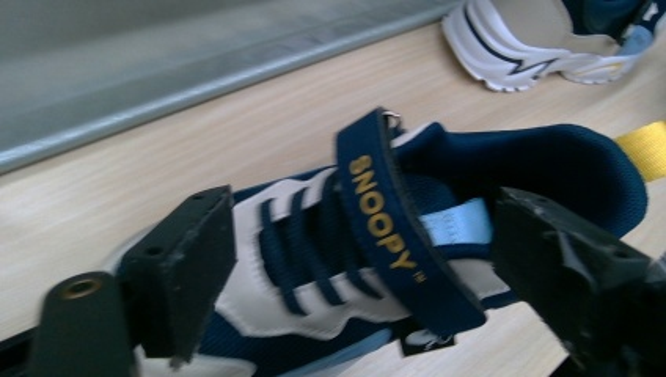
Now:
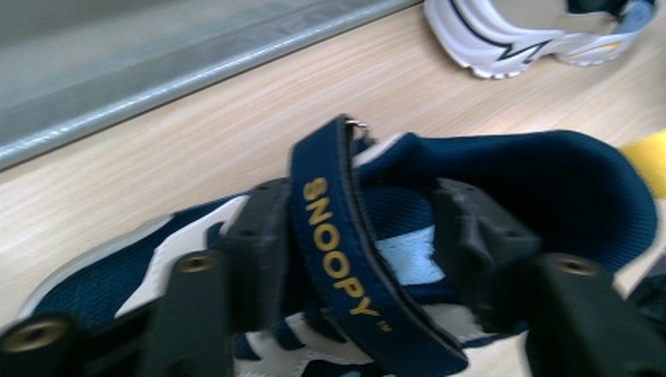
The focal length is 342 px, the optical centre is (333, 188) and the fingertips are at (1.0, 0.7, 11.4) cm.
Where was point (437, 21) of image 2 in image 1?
[454, 37]
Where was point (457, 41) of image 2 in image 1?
[472, 56]
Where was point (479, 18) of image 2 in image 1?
[493, 35]
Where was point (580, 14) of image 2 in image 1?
[584, 36]
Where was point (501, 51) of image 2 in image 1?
[512, 66]
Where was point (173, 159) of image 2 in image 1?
[216, 148]
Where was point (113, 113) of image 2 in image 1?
[152, 110]
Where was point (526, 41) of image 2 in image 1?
[535, 58]
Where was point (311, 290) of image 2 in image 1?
[352, 248]
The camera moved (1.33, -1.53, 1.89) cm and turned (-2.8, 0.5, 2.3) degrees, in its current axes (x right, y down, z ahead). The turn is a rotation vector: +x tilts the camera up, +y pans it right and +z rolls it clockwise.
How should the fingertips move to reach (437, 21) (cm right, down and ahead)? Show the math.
Match in image 1: (454, 37)
Lens distortion: small
Corrected for the turn = (454, 37) rotated by (2.8, -0.5, -2.3) degrees = (447, 12)
Shift in x = 447 - 437 = 10 px
Pixels from centre = 447 - 333 = 114 px
Depth = (focal length * move right - pixels from centre * move ahead) / shift = (342 * 1.33 - 114 * 1.89) / 10 = (454.86 - 215.46) / 10 = 239.4 / 10 = 23.9 cm
Right of the camera ≈ 7.4 cm
Down from the camera ≈ -11.9 cm
Offset = (right, down, depth) - fingertips = (7.4, -11.9, 23.9) - (1.0, 0.7, 11.4) = (6.4, -12.6, 12.5) cm
Between the fingers? no
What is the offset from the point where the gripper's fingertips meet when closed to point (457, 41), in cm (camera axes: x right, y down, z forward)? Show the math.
Match in image 1: (472, 56)
Lens distortion: small, but the parallax is too slight for a reliable depth
Depth by eye ≈ 23.6 cm
Right of the camera ≈ 8.7 cm
Down from the camera ≈ -10.2 cm
Offset = (right, down, depth) - fingertips = (8.7, -10.2, 23.6) - (1.0, 0.7, 11.4) = (7.7, -10.9, 12.2) cm
Between the fingers? no
